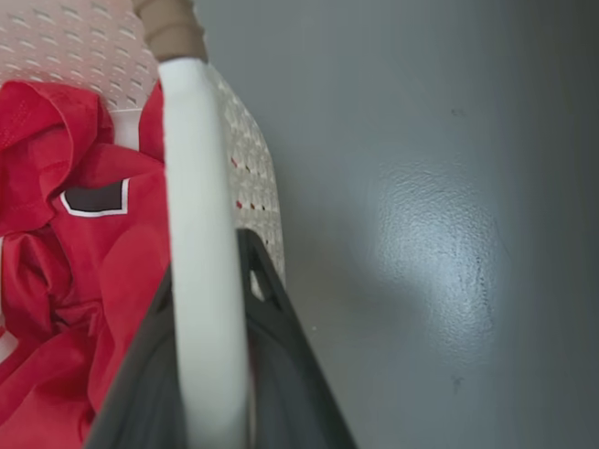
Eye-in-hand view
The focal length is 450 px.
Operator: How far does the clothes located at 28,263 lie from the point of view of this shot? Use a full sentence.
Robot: The clothes located at 28,263 is at a depth of 18.7 centimeters.
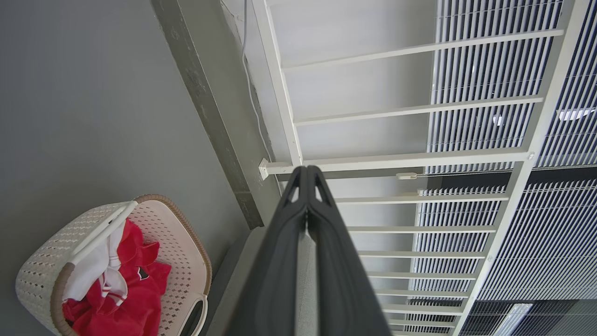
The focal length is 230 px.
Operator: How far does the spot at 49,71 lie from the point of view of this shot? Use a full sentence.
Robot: The spot at 49,71 is at a depth of 35.0 centimeters.
